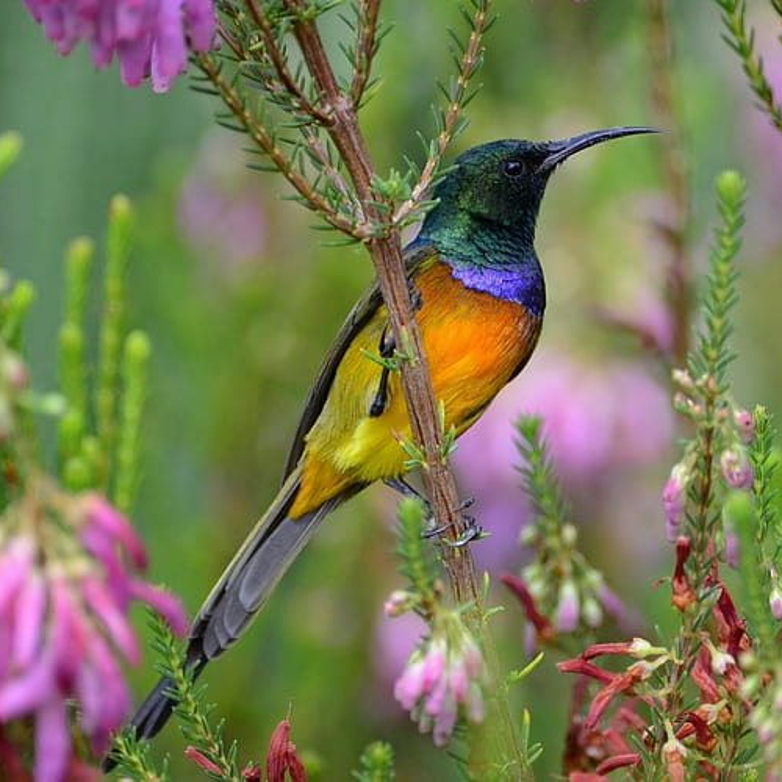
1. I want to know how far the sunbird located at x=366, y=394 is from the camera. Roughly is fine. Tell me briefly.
It's about 388 millimetres away.
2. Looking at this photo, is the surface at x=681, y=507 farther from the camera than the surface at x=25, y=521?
yes
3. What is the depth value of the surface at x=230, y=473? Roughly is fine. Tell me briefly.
I'd say 517 millimetres.
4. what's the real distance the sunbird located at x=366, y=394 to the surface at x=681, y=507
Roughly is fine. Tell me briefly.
Estimated: 104 millimetres.
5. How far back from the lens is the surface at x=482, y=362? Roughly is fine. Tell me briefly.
The camera is 381 millimetres from the surface at x=482, y=362.
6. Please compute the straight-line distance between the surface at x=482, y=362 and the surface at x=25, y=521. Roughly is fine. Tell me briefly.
About 149 millimetres, straight-line.
